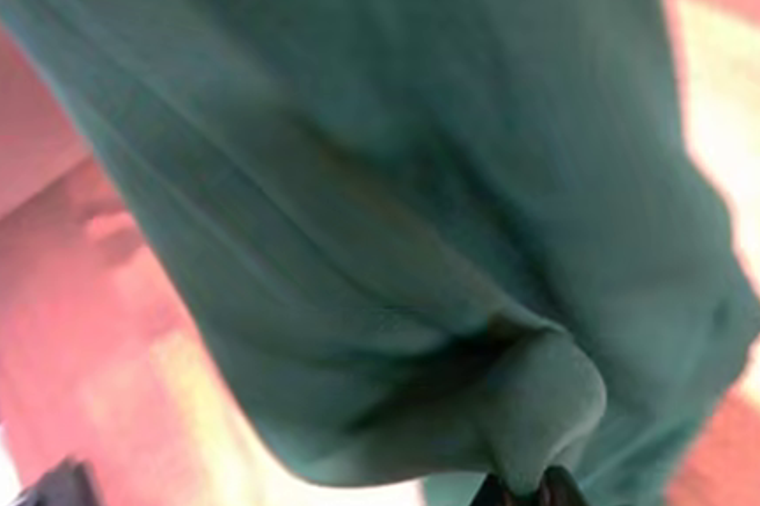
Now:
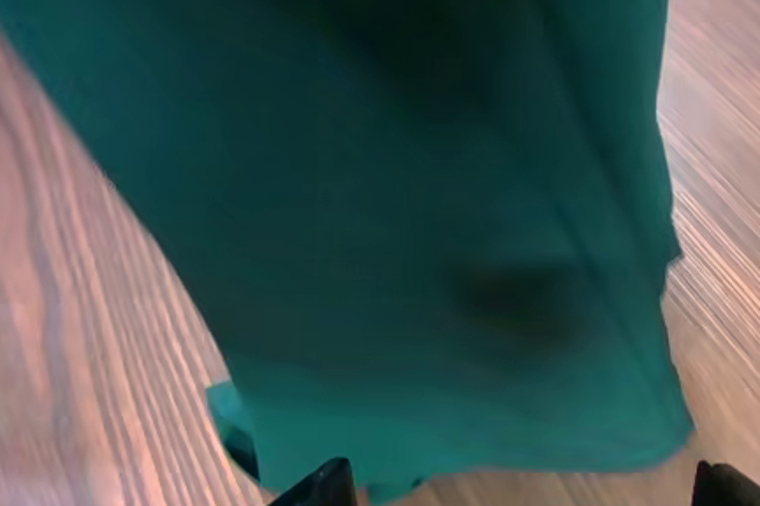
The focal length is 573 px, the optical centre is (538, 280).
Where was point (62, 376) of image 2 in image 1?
out of view
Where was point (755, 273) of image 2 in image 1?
out of view
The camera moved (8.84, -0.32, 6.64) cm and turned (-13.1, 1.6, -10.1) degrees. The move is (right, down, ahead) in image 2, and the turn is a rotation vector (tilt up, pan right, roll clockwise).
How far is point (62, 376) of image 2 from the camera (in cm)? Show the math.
In image 1: out of view, so can't triangulate
Depth by eye ≈ 36.8 cm
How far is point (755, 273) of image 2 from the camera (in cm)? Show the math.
In image 1: out of view, so can't triangulate
Depth by eye ≈ 34.4 cm
